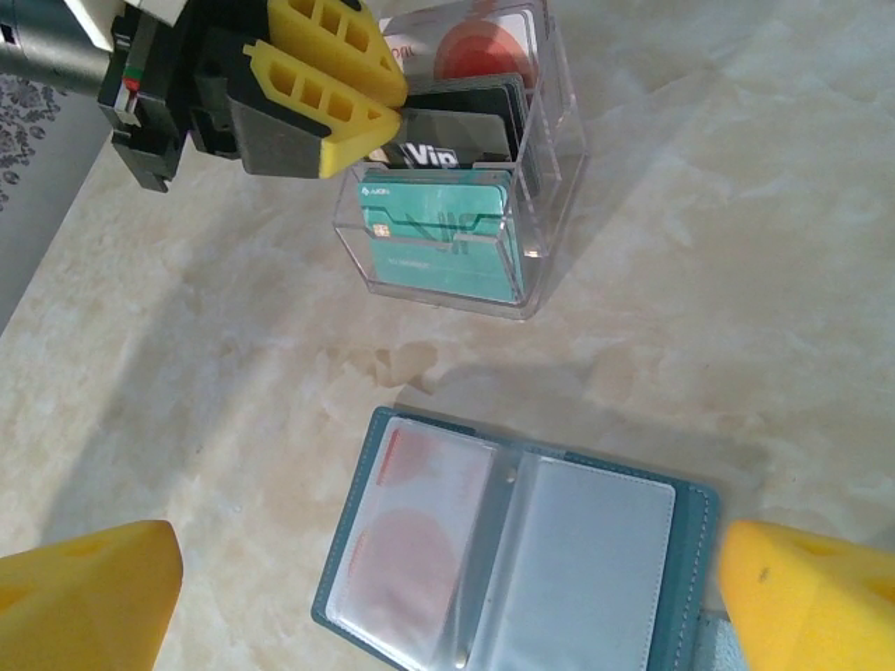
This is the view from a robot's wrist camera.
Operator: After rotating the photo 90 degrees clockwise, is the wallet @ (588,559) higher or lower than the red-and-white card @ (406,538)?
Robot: lower
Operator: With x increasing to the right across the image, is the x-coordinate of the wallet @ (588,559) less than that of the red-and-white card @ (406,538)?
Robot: no
